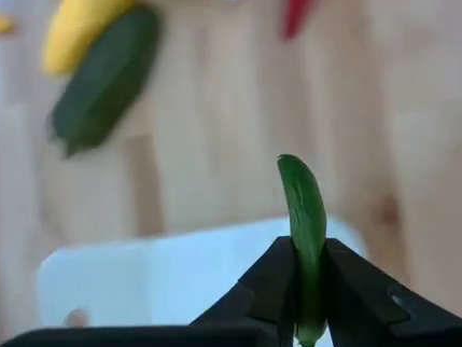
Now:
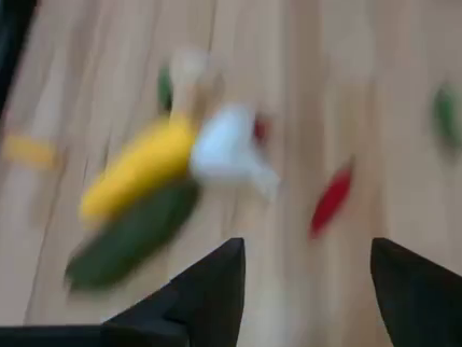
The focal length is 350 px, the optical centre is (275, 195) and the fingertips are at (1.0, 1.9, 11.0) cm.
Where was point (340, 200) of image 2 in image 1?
out of view
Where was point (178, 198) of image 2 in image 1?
[140, 27]
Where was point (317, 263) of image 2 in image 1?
[296, 70]
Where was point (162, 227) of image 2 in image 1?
[127, 64]
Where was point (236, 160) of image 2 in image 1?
out of view
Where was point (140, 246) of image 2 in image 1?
[113, 89]
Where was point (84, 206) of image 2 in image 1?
[47, 59]
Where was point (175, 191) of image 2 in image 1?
[133, 19]
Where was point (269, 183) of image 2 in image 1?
out of view
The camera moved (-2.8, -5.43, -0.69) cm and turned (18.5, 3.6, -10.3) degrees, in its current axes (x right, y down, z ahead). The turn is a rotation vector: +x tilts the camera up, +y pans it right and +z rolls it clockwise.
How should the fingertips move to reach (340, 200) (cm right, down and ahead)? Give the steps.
In image 1: out of view, so can't triangulate
Depth ≈ 26.5 cm
Right of the camera = (x - centre x) · depth / focal length = (340 - 275) · 26.5 / 350 = 4.9 cm
Down from the camera = (y - centre y) · depth / focal length = (200 - 195) · 26.5 / 350 = 0.4 cm
Offset = (right, down, depth) - fingertips = (4.9, 0.4, 26.5) - (1.0, 1.9, 11.0) = (3.9, -1.5, 15.5) cm
Would closing now pinch that exact spot? no
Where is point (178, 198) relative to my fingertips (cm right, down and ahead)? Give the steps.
In image 1: (140, 27)
Lens distortion: small
Corrected for the turn = (140, 27) rotated by (-18.5, -3.6, 10.3) degrees = (150, 128)
Disparity in y = 128 - 198 = -70 px
Pixels from centre = 128 - 195 = -67 px
Depth = (focal length · move down - pixels from centre · move ahead) / disparity = (350 · (-5.43) - (-67) · (-0.69)) / (-70) = (-1900.5 - 46.23) / (-70) = -1946.73 / (-70) = 27.8 cm
Right of the camera = (x - centre x) · depth / focal length = (178 - 275) · 27.8 / 350 = -7.7 cm
Down from the camera = (y - centre y) · depth / focal length = (198 - 195) · 27.8 / 350 = 0.2 cm
Offset = (right, down, depth) - fingertips = (-7.7, 0.2, 27.8) - (1.0, 1.9, 11.0) = (-8.7, -1.7, 16.8) cm
Would closing now pinch that exact spot? no
